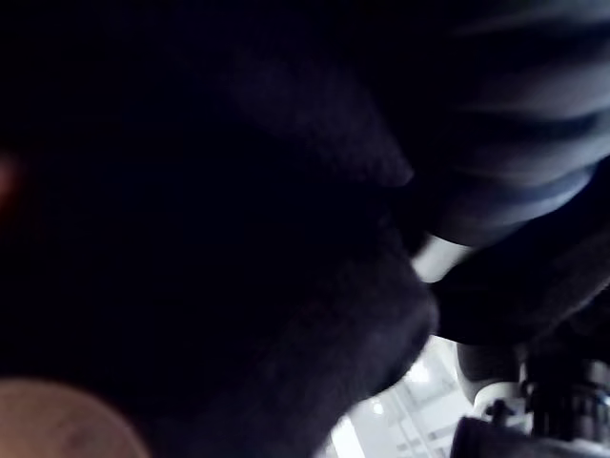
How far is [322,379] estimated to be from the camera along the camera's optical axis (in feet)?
0.204

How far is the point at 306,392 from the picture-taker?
6.0 centimetres

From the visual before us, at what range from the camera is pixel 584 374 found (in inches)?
7.40

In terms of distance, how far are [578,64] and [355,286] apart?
0.069m

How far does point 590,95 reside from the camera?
0.068 meters

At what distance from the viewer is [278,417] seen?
2.20 inches

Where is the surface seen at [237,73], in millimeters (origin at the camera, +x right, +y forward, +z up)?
(-16, 61, 34)

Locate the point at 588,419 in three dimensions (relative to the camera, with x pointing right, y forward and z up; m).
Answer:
(0.182, 0.184, -0.122)

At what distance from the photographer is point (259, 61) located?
0.062 meters

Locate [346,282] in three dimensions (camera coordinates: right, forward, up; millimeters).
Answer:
(8, 68, -11)

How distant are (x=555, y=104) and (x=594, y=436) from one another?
0.236 meters

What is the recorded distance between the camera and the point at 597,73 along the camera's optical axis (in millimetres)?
62

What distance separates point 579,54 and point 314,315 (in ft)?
0.264

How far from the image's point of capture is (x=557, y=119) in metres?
0.071

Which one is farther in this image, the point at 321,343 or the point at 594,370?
the point at 594,370

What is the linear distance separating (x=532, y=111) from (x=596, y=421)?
0.233m

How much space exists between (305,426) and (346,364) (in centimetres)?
1.5

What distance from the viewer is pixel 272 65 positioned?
63 millimetres

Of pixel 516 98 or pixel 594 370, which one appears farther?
pixel 594 370

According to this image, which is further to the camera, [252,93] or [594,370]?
[594,370]
